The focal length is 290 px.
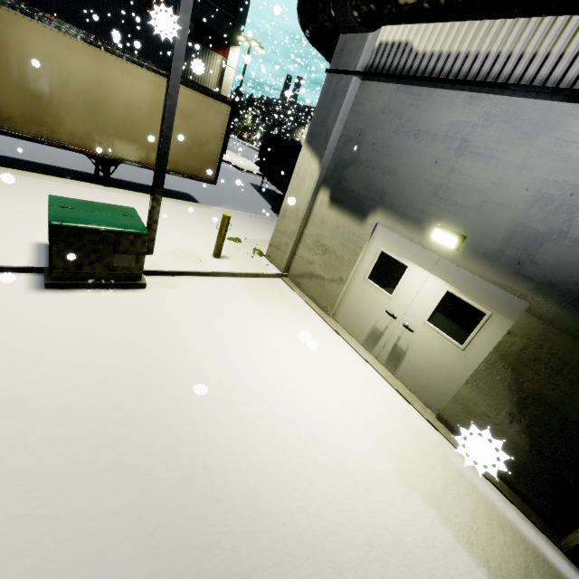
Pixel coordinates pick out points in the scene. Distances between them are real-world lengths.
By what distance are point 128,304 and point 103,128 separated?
6.32 meters

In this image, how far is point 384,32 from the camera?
19.4 ft

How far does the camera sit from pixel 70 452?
2846mm

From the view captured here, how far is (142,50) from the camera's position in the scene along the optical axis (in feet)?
76.5

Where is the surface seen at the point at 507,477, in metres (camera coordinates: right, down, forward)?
(3.32, 2.85, 4.40)

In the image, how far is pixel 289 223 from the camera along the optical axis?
7910 millimetres

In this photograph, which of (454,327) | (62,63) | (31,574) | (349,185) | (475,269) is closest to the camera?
(31,574)

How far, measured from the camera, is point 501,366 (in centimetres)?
444

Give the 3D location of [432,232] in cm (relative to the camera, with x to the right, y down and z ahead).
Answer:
(258, -103, 520)

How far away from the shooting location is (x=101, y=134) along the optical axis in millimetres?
8273

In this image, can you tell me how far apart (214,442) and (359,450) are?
202 cm

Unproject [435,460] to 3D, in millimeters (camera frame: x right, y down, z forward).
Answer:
(2224, 2596, 4406)

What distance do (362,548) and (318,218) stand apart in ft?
20.5

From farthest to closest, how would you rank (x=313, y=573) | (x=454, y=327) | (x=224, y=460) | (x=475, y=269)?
(x=454, y=327) > (x=475, y=269) > (x=224, y=460) > (x=313, y=573)

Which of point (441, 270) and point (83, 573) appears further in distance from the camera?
point (441, 270)

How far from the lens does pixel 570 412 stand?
12.7ft

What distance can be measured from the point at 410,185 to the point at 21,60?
928 cm

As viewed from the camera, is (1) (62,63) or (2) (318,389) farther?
(1) (62,63)

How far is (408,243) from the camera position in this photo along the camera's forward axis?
222 inches

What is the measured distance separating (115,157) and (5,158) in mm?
3758

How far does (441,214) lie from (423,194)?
0.54 m

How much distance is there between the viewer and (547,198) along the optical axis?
4012 millimetres

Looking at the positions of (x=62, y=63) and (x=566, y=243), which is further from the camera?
(x=62, y=63)
